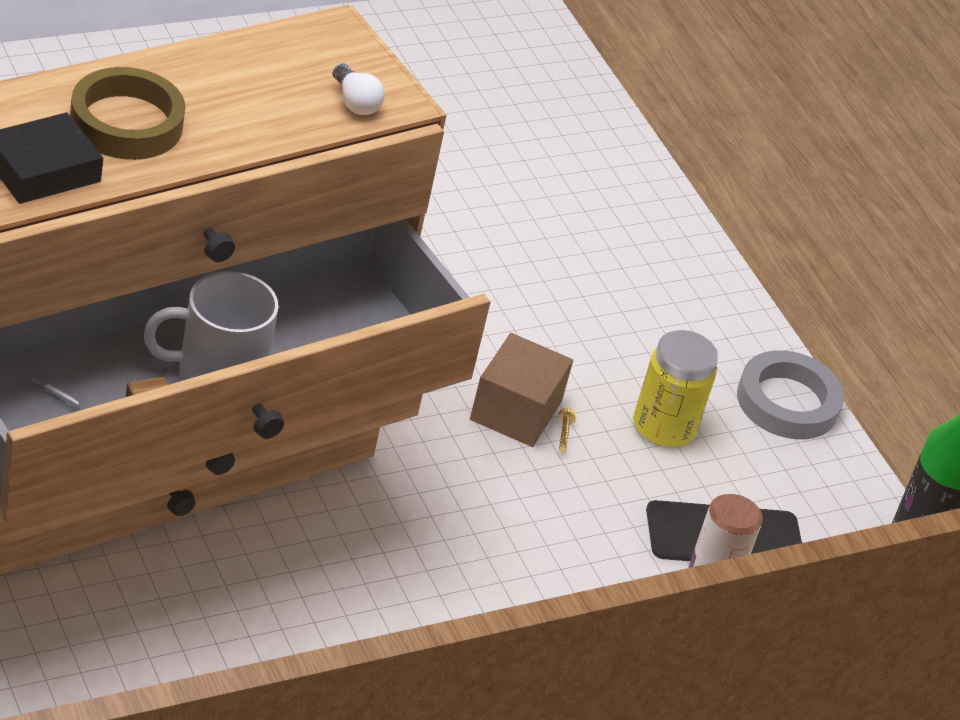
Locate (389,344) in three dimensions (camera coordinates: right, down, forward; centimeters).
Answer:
(-8.1, -1.4, 241.7)

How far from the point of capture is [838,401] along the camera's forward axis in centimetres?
289.8

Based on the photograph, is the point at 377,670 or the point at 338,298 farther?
the point at 338,298

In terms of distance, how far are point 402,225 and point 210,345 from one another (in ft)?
0.822

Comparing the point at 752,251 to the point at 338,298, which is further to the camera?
the point at 752,251

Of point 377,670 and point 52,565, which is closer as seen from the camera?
point 377,670

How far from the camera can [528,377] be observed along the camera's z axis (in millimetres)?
2779

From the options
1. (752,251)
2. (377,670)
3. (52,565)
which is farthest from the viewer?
(752,251)

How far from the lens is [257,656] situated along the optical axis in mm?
2528

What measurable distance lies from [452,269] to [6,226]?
823 mm

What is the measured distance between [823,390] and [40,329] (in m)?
0.918

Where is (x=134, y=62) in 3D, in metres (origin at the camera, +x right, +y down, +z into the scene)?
(-0.312, -0.269, 2.428)

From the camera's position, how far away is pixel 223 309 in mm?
2461

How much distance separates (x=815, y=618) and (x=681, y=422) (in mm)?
727

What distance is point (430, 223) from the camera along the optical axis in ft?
9.940

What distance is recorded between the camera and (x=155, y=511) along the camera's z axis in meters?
2.599

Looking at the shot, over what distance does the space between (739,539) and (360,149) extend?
536 millimetres

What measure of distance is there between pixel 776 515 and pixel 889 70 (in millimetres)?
1909

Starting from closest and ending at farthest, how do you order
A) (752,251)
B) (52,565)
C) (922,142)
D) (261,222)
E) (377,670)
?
1. (377,670)
2. (261,222)
3. (52,565)
4. (752,251)
5. (922,142)

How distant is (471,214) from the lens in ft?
10.020

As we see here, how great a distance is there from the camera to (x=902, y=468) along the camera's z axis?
12.542ft

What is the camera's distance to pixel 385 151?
2423 mm

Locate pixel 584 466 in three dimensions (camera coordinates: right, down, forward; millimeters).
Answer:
(109, 111, 2791)
